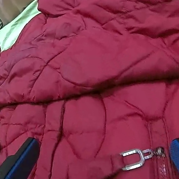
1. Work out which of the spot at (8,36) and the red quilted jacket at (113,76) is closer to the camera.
The red quilted jacket at (113,76), it seems.
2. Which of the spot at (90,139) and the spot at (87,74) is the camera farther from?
I'd go with the spot at (87,74).
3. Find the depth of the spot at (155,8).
16.0 cm from the camera.
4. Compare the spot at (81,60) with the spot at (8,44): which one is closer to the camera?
That's the spot at (81,60).
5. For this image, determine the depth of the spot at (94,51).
Its depth is about 18.6 cm.
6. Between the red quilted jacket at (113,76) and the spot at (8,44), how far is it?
It's about 49.9 cm.
